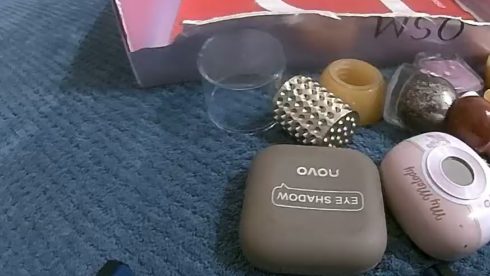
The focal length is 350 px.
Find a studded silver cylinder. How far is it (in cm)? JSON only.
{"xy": [316, 112], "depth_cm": 13.9}
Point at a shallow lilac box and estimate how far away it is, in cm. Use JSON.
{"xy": [143, 62], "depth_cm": 16.1}
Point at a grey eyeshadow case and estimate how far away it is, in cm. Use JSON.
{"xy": [313, 216], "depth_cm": 10.8}
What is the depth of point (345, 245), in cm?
10.3
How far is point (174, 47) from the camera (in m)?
0.155
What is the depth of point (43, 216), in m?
0.124
